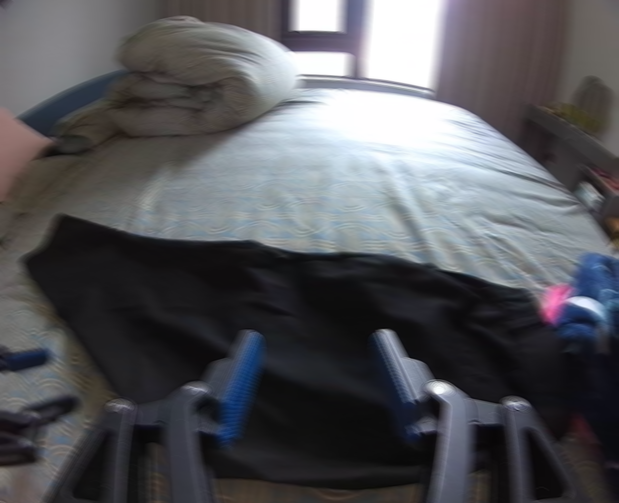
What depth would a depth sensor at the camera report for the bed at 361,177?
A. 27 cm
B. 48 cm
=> B.
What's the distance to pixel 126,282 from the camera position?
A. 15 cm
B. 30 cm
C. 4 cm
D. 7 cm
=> B.
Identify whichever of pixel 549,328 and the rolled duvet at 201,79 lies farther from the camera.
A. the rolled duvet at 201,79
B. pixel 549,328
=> A.
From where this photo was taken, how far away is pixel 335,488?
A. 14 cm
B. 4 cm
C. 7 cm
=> A.
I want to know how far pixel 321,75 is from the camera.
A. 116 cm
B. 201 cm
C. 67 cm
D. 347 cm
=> B.
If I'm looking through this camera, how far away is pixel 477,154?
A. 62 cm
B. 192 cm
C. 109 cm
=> A.
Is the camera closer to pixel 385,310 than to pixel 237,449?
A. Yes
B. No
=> B.
